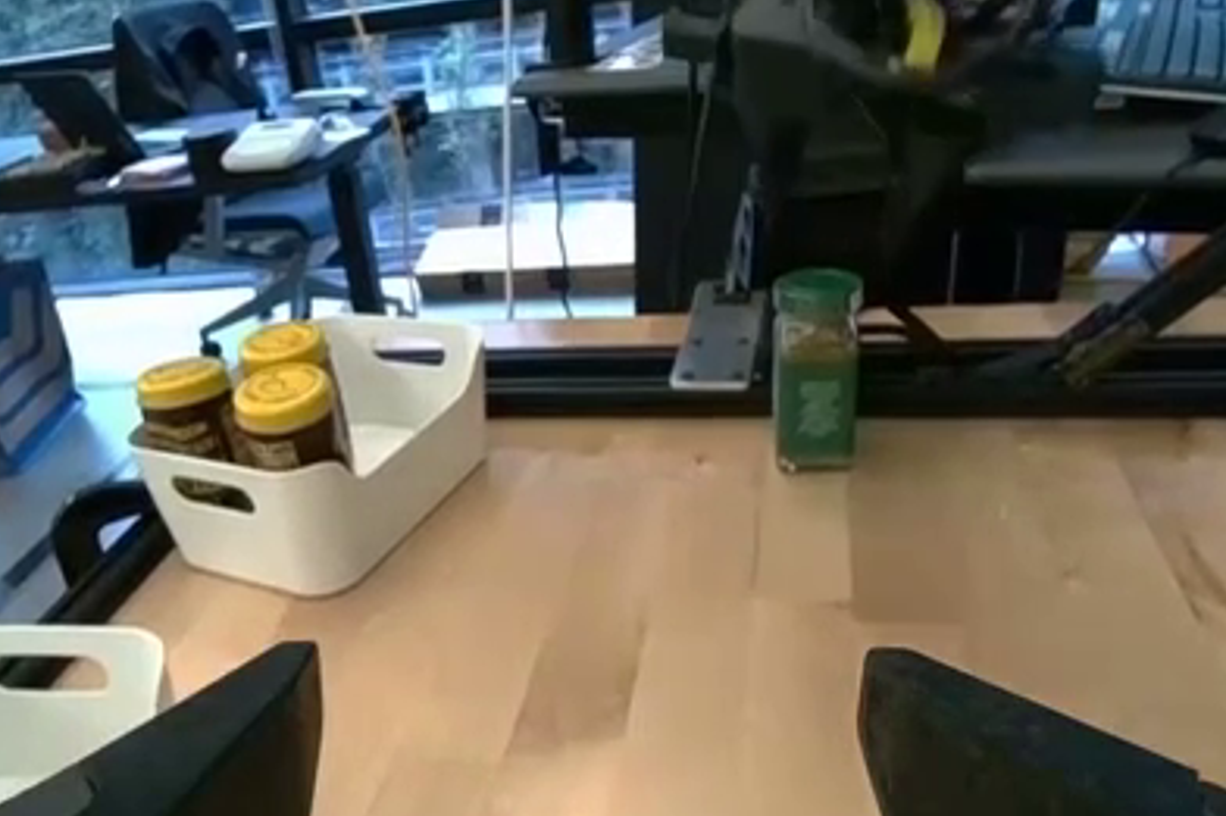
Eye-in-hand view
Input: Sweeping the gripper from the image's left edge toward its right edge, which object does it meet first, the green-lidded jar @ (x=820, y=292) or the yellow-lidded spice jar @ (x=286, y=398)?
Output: the yellow-lidded spice jar
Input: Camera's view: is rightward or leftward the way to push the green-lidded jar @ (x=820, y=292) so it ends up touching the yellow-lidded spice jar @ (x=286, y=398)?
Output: leftward
